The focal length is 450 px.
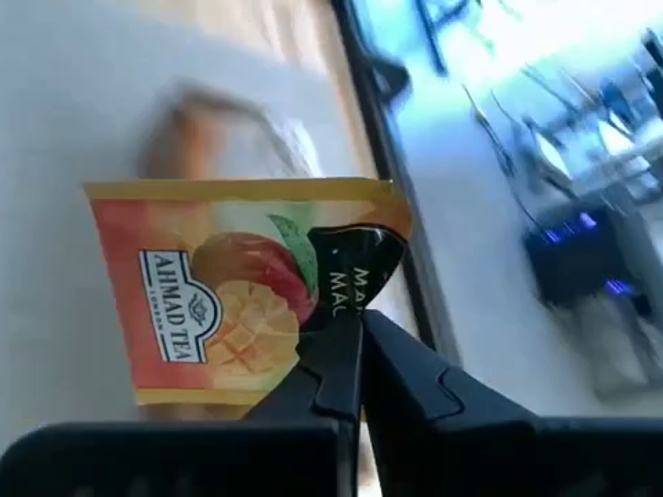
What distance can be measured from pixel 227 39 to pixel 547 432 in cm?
42.2

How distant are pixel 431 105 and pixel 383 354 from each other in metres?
2.84

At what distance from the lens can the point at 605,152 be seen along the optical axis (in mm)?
3474

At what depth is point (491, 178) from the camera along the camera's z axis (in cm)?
284.2

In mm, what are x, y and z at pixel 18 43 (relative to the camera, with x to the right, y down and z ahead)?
(-188, -123, 264)

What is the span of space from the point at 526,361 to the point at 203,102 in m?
2.34

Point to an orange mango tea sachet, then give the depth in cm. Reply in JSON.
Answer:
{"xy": [241, 298], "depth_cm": 11.8}

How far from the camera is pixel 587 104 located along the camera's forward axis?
11.785 feet

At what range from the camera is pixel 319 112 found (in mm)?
442

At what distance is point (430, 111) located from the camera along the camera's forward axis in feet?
8.77

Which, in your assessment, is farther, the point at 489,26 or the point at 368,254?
the point at 489,26

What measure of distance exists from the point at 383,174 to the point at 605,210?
2.52 meters

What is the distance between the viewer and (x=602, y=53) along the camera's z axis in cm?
354.5

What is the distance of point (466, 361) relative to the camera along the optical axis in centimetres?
193.0

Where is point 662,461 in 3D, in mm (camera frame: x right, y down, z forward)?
(27, 17, 36)

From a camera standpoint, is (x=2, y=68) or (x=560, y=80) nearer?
(x=2, y=68)

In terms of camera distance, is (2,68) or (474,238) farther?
(474,238)

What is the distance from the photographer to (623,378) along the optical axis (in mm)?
2617
